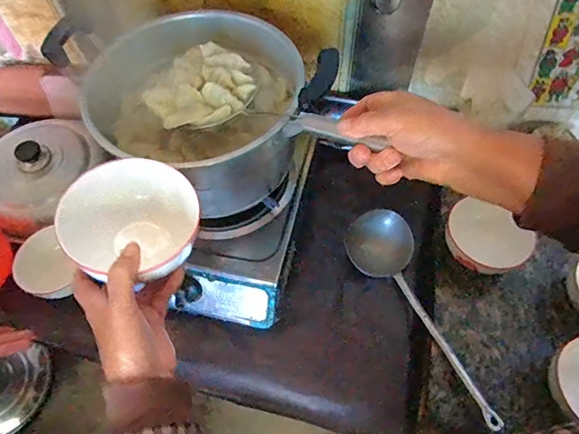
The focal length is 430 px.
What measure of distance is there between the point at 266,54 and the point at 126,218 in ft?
1.16

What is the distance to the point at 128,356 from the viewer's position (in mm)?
357

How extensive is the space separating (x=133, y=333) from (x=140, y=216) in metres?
0.13

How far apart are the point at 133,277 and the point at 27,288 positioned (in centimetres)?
44.4

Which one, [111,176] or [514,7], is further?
[514,7]

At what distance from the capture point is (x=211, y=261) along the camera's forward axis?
26.46 inches

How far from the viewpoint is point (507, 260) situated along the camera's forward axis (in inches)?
25.06

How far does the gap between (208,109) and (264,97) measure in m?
0.13

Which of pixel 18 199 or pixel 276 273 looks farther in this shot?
pixel 18 199

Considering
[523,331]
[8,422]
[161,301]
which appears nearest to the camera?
[161,301]

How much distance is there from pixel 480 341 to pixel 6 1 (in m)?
1.03

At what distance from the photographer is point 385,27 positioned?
0.70m

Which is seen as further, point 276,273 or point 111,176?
point 276,273

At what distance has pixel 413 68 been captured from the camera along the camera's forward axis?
0.76 meters

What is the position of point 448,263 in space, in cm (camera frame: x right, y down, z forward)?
(26.4, 7.7, 71.9)

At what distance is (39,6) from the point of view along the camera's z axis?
2.693 ft

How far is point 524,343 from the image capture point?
0.66 m

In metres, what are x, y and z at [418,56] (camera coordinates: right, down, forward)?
(0.219, -0.272, 0.734)

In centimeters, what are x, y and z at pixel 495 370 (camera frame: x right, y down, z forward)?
(30.3, 22.6, 63.7)

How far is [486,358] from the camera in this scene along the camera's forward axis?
0.65 meters

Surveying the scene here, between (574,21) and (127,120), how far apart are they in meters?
0.67

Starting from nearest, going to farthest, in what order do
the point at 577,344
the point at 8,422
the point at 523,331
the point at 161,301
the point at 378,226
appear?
the point at 161,301
the point at 577,344
the point at 523,331
the point at 378,226
the point at 8,422

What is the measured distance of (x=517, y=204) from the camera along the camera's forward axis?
0.35 metres
